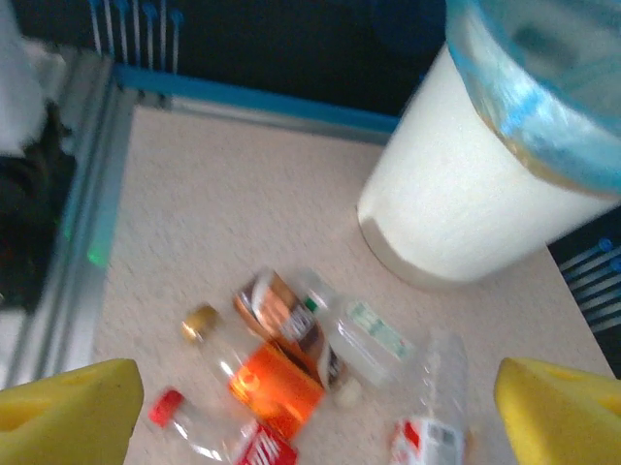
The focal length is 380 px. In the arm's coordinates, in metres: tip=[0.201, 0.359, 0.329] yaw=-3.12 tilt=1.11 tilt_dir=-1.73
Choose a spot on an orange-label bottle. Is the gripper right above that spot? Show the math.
Orange-label bottle: pixel (277, 383)
Spot straight below the gripper: below the image
Offset right in the image: about 0.054 m
Offset up in the image: about 0.065 m
Image right, in the arm's axes = (cos(yaw), sin(yaw)) = (cos(-3.12), sin(-3.12)) = (-1.000, -0.022)
Image up, in the arm's axes = (-sin(yaw), cos(yaw)) = (0.022, -1.000)
Move = offset right * image right + offset up * image up = 0.054 * (-1.000, -0.022) + 0.065 * (0.022, -1.000) = (-0.053, -0.066) m
Goal = tip + move = (0.201, 0.359) + (-0.053, -0.066) = (0.148, 0.293) m
Distance to move = sqrt((-0.053)^2 + (-0.066)^2) = 0.085 m
Lined up (within 0.02 m)? 0.085 >= 0.02, so no
